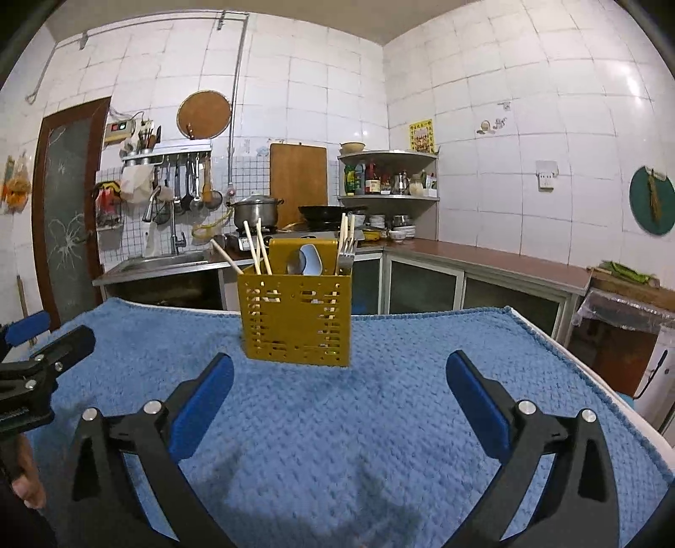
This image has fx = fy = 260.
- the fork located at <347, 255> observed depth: 14.4 inches
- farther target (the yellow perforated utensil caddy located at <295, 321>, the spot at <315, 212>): the spot at <315, 212>
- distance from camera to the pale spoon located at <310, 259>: 15.0 inches
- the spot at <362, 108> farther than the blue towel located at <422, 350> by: 58.3 inches
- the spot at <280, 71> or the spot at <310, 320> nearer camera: the spot at <310, 320>
